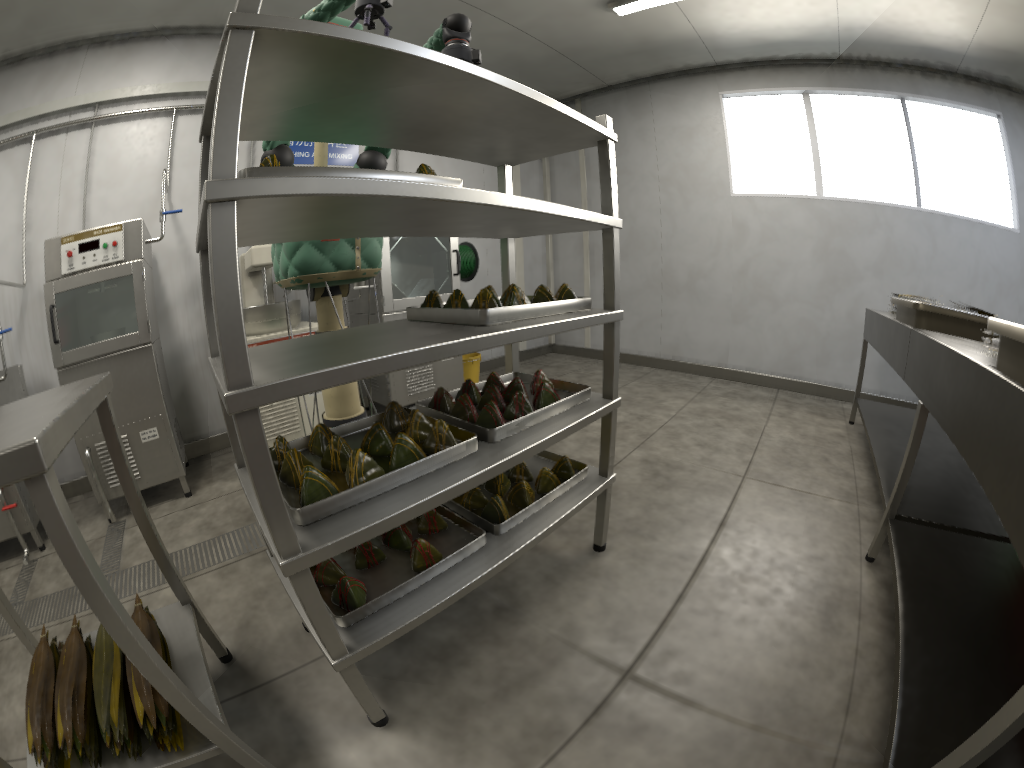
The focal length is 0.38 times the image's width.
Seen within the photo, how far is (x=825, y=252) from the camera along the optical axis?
224.3cm

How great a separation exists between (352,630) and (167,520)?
148.8 centimetres

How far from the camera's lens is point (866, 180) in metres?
1.85

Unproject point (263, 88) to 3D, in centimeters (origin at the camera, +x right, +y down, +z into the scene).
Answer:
(-41.4, -49.2, 41.7)

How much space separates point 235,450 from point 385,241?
1711mm

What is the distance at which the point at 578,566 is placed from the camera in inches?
45.50

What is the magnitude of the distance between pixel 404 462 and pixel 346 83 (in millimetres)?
699

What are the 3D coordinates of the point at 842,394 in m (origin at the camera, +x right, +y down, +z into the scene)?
(2.706, 0.086, 2.365)

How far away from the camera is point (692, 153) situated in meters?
2.77

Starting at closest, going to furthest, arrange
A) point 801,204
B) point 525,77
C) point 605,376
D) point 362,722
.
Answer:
point 362,722, point 605,376, point 801,204, point 525,77

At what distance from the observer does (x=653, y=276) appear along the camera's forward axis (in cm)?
338.6

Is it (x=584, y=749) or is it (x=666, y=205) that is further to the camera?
(x=666, y=205)

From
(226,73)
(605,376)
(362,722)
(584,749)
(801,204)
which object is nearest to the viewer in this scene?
(226,73)

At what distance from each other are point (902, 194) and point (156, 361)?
4.97 metres

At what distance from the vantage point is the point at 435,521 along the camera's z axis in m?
0.89

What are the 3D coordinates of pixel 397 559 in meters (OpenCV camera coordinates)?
(-0.261, 0.400, 0.797)

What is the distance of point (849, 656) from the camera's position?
1.866 ft

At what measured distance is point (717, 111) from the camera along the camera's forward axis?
2.47m

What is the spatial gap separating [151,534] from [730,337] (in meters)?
3.74

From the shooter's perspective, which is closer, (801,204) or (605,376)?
(605,376)

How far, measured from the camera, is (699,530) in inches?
49.53

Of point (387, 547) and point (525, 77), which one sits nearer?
point (387, 547)

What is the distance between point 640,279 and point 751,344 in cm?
121.7
